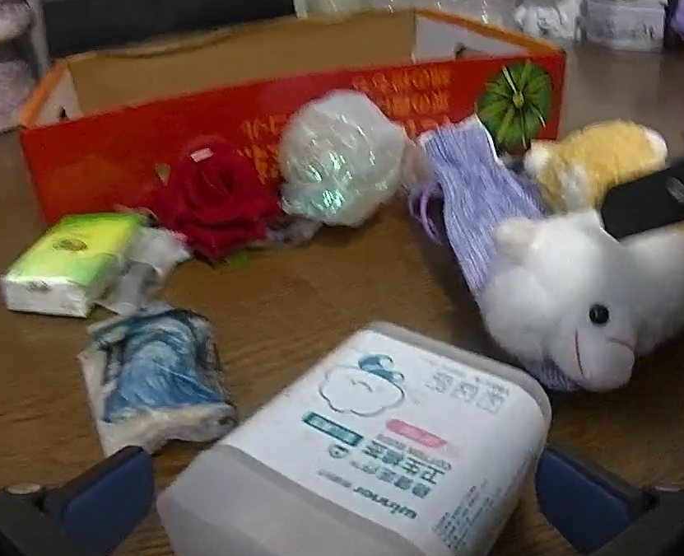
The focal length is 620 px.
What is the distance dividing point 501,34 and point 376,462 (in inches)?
15.51

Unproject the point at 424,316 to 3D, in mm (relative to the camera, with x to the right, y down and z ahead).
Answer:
(34, 16, 251)

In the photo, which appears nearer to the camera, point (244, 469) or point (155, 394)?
point (244, 469)

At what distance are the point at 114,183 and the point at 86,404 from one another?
0.471 ft

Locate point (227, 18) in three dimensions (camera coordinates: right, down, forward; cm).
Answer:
(-11.8, -26.8, 58.8)

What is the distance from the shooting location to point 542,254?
194 mm

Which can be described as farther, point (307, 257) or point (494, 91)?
point (494, 91)

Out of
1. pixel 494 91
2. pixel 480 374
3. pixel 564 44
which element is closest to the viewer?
pixel 480 374

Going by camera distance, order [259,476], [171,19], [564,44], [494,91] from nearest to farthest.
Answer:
[259,476] → [494,91] → [171,19] → [564,44]

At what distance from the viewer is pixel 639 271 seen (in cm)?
18.9

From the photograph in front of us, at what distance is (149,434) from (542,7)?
30.18 inches

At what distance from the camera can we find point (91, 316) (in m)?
0.27

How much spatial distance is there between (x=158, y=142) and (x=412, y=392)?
0.734 ft

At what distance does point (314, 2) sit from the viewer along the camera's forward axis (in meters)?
0.69

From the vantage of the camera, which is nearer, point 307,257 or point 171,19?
point 307,257

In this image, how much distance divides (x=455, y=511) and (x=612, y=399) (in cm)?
11.1

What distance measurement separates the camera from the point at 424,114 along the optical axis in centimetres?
35.6

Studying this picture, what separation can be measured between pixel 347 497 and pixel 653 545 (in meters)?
0.07

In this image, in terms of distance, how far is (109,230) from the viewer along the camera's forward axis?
0.962 feet

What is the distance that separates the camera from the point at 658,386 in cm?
20.7

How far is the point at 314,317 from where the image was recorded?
25.6cm

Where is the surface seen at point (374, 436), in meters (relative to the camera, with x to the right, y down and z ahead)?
(0.007, 0.036, 0.138)

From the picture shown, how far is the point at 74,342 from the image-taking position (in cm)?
25.1
